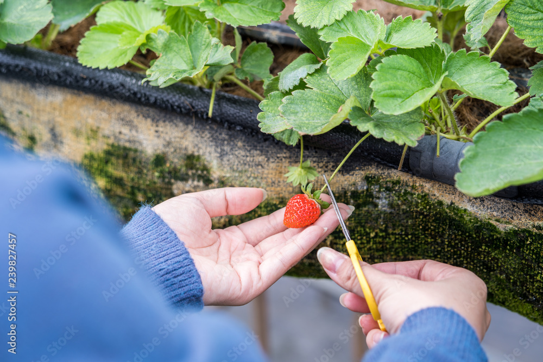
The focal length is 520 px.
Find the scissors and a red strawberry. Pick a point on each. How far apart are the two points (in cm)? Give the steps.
Scissors: pixel (357, 264), depth ≈ 37.9 cm
Red strawberry: pixel (303, 208), depth ≈ 41.1 cm
Gap across the image ≈ 5.3 cm
Depth gap = 41.1 - 37.9 = 3.2 cm
Straight-line distance = √(gap across the image² + depth gap²) = √(5.3² + 3.2²) = 6.2 cm
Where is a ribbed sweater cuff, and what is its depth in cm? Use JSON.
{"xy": [165, 259], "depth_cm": 40.6}
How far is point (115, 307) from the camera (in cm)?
34.6
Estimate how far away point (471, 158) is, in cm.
32.5
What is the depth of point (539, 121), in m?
0.331
